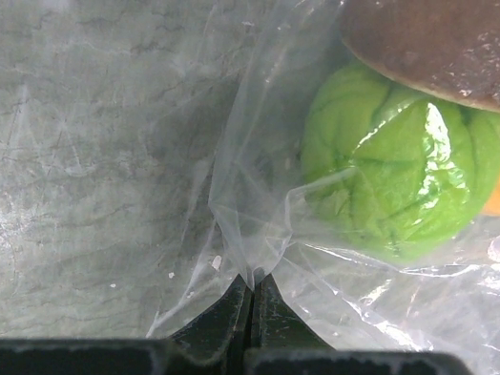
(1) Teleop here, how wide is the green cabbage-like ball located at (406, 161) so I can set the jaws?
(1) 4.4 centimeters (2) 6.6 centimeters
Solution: 2
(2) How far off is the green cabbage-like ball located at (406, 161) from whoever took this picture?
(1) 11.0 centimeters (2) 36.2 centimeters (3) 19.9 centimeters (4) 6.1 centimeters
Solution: 1
